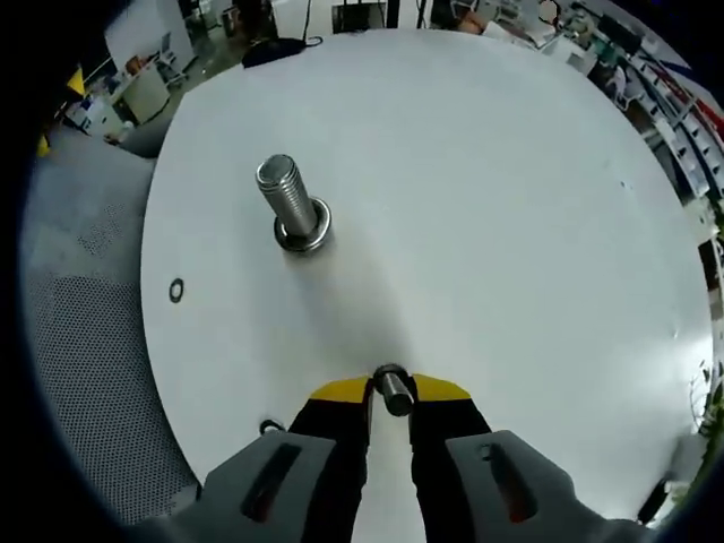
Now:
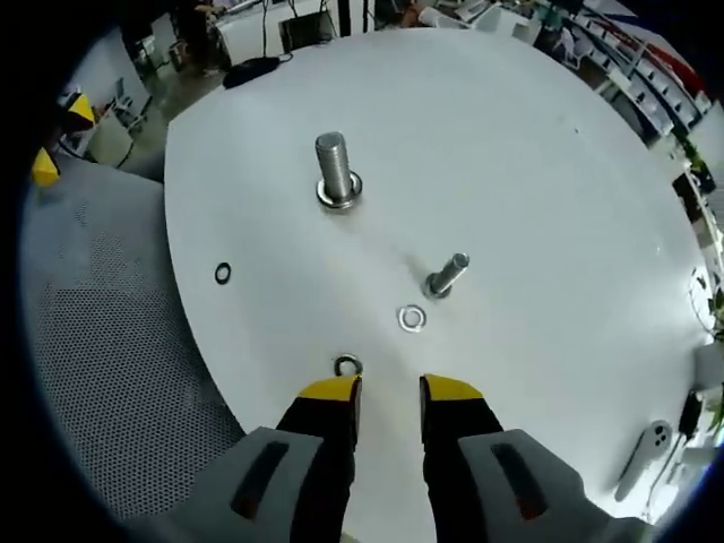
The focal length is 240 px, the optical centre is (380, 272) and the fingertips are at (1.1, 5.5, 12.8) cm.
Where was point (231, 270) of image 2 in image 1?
[184, 289]
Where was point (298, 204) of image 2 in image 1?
[261, 230]
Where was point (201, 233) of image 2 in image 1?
[169, 237]
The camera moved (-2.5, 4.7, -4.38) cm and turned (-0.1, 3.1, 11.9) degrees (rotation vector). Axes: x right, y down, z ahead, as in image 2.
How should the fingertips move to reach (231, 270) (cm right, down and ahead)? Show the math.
In image 1: (184, 289)
Lens distortion: too large to triangulate
Depth ≈ 17.3 cm
Right of the camera ≈ -12.5 cm
Down from the camera ≈ -0.2 cm
Offset = (right, down, depth) - fingertips = (-12.5, -0.2, 17.3) - (1.1, 5.5, 12.8) = (-13.6, -5.7, 4.5) cm
Is that point where the fingertips would close? no
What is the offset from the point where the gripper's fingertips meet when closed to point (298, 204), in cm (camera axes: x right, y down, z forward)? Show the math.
In image 1: (261, 230)
Lens distortion: small
Without the rotation = (261, 230) rotated by (0.1, -3.1, -11.9) degrees = (238, 256)
Disparity in x = 238 - 298 = -60 px
Pixels from centre = 238 - 380 = -142 px
Depth = (focal length * move right - pixels from centre * move ahead) / disparity = (240 * (-2.5) - (-142) * (-4.38)) / (-60) = (-600 - 621.96) / (-60) = -1221.96 / (-60) = 20.4 cm
Right of the camera ≈ -7.5 cm
Down from the camera ≈ -6.2 cm
Offset = (right, down, depth) - fingertips = (-7.5, -6.2, 20.4) - (1.1, 5.5, 12.8) = (-8.6, -11.7, 7.6) cm
Is that point where the fingertips would close? no
